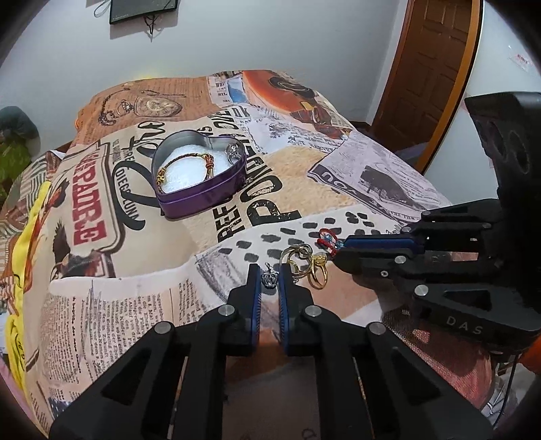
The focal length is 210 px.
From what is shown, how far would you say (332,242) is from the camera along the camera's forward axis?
15.1 cm

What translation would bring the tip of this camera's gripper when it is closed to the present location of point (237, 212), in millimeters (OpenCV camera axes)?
(-28, -40, 43)

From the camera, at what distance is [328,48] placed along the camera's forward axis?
1.173 metres

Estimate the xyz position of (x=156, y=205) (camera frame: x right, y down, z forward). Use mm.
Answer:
(-117, -13, 190)

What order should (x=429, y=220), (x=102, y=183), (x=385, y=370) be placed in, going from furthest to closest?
(x=102, y=183)
(x=429, y=220)
(x=385, y=370)

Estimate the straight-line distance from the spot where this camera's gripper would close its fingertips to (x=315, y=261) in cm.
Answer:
3.2

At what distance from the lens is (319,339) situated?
66 millimetres

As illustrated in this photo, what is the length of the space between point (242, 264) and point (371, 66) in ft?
7.130

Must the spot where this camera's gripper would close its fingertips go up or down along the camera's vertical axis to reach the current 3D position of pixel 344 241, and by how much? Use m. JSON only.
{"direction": "up", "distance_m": 0.019}

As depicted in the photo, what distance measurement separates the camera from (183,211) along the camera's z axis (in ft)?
0.593

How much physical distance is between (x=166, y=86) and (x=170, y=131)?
0.372 metres

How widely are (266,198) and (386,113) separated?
7.062 feet

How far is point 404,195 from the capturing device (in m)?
0.264

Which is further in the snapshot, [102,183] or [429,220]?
[102,183]

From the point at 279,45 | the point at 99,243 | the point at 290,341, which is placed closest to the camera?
the point at 290,341

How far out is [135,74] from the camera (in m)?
0.809

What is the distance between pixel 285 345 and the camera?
0.228 ft

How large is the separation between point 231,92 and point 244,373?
0.692 metres

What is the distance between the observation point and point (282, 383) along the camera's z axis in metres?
0.075

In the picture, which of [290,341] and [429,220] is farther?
[429,220]

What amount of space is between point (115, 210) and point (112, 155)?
0.110 meters

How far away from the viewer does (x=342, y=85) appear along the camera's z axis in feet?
4.917

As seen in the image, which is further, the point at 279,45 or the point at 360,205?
the point at 279,45

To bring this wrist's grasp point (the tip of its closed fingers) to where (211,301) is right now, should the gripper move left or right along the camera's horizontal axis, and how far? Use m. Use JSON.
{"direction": "left", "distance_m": 0.035}

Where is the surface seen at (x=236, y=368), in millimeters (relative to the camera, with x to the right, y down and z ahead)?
(-17, 73, 81)

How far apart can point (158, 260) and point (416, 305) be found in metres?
0.177

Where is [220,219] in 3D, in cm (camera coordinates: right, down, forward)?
(-4.4, 0.1, 17.9)
